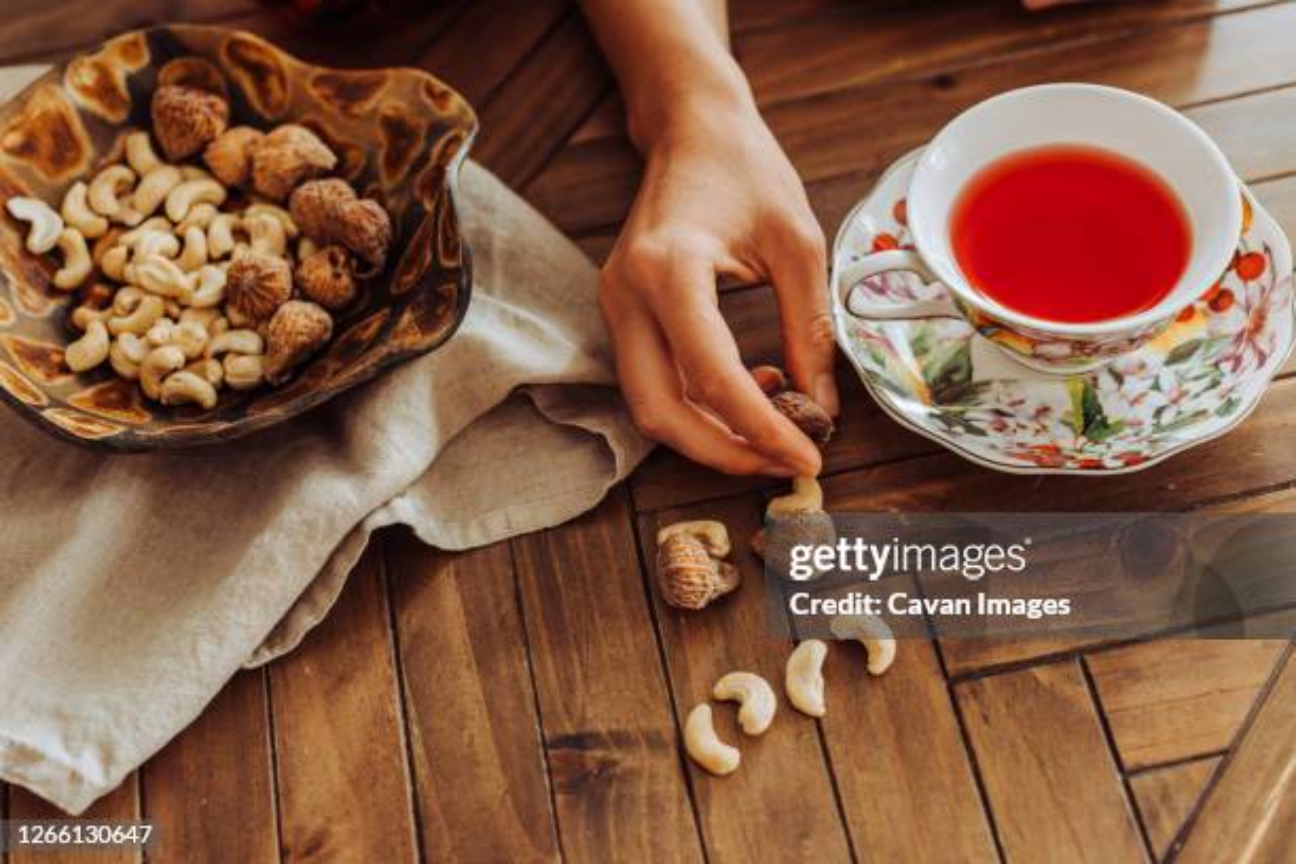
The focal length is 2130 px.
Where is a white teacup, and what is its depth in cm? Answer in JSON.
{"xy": [1059, 128], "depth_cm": 69.7}
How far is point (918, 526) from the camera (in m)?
0.72
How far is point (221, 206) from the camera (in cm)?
77.6
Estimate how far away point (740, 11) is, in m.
0.84
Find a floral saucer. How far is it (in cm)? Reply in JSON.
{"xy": [1083, 403], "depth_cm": 70.3}
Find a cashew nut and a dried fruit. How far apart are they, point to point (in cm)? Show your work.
Cashew nut: at (807, 678), depth ≈ 70.0 cm
Dried fruit: at (342, 219), depth ≈ 74.1 cm
Offset in the image plane ≈ 22.3 cm
Depth offset = 74.1 - 70.0 = 4.1 cm
Total distance = √(offset in the image plane² + depth offset²) = √(22.3² + 4.1²) = 22.7 cm
